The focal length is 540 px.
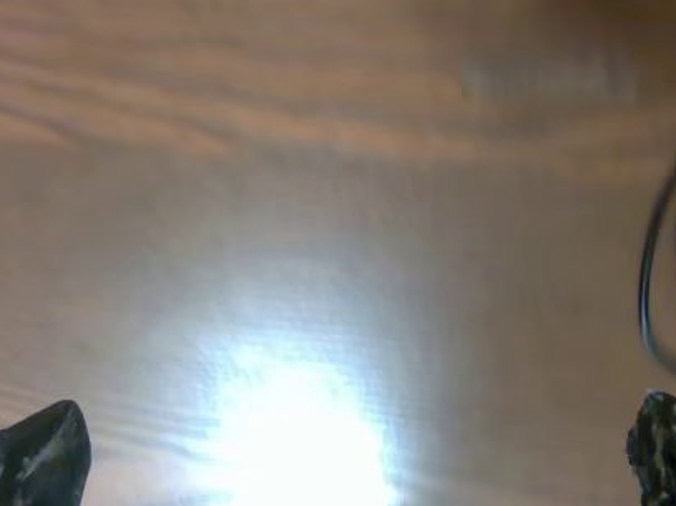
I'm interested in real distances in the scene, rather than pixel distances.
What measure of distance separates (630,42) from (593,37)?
16 millimetres

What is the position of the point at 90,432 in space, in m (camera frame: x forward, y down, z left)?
(0.315, 0.105, 0.144)

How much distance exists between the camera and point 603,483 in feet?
0.892

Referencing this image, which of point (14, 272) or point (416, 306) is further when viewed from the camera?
point (14, 272)

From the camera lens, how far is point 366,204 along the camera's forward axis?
0.273 m

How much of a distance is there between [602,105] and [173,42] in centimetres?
21.3

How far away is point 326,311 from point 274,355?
0.038 metres

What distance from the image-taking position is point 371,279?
278mm

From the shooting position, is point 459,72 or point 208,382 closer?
point 459,72

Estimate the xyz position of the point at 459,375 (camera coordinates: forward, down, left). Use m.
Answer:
(0.277, 0.064, -0.063)

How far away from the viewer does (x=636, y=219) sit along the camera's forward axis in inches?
9.97

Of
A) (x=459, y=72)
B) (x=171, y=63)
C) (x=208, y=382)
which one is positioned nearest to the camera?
(x=459, y=72)

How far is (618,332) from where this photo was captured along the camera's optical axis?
261 millimetres

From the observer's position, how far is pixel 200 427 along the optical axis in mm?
304

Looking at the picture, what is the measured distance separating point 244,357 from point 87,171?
0.434ft

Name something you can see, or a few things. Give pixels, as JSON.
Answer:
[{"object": "thin black cable", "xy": [651, 296]}]

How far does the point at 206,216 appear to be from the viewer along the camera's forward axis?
0.287 metres

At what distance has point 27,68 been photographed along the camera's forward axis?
0.293m
